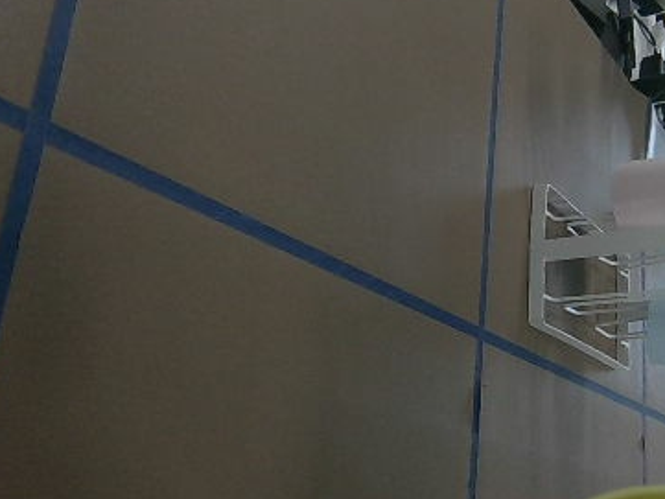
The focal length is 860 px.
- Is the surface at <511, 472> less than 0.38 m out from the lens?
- no
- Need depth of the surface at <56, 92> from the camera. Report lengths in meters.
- about 0.376 m
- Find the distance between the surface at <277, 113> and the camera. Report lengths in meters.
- about 0.490 m
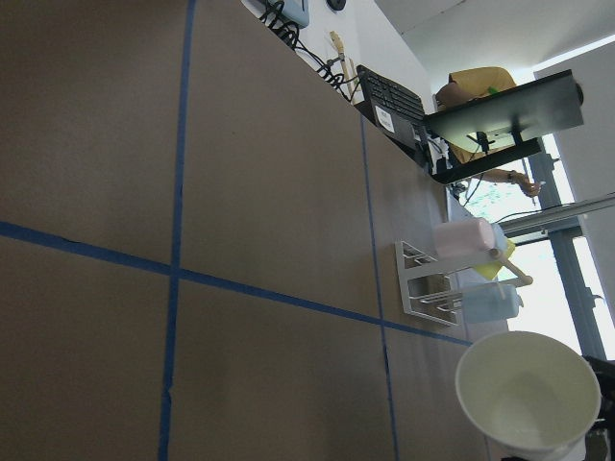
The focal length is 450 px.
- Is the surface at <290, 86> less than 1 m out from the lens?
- yes
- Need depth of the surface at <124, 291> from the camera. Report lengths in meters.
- about 0.365 m
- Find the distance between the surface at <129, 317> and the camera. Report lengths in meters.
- about 0.362 m
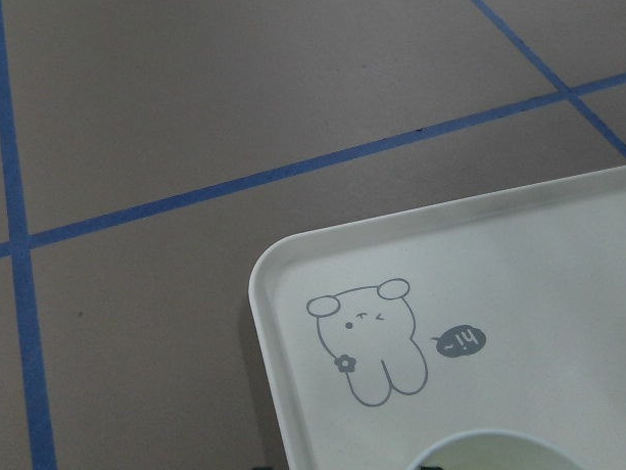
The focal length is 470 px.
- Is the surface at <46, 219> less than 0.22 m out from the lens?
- no
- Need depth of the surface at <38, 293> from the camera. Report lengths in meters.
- about 0.255 m
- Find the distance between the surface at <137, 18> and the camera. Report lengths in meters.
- about 0.391 m
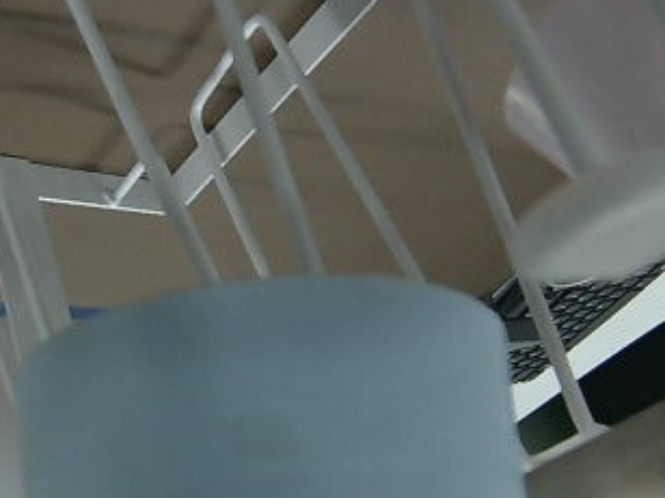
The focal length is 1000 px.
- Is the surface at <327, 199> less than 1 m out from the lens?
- yes
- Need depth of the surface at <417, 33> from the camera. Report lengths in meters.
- about 0.331 m
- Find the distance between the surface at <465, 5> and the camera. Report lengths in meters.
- about 0.328 m
